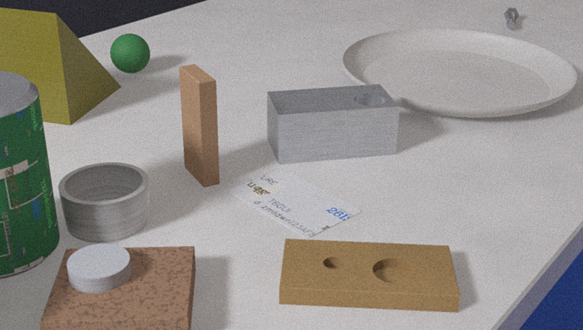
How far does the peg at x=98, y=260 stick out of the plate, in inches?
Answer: 0.4 in
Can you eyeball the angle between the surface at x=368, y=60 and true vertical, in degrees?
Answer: 65 deg
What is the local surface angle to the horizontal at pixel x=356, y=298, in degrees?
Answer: 90 deg
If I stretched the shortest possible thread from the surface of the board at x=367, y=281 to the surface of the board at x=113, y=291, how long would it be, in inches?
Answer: 2.0 in
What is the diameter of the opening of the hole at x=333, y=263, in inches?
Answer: 0.5 in
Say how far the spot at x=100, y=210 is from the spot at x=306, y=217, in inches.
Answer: 5.5 in
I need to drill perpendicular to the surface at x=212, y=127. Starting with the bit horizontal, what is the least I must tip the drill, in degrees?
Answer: 0 deg
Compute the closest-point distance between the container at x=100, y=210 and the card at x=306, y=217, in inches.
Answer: 2.5 in
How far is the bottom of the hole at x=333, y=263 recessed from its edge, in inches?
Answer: 0.3 in
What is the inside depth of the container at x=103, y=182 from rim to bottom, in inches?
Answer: 1.1 in
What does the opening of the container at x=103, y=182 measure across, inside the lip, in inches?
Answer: 2.0 in
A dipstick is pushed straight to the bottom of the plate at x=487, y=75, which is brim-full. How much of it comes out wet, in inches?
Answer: 0.7 in
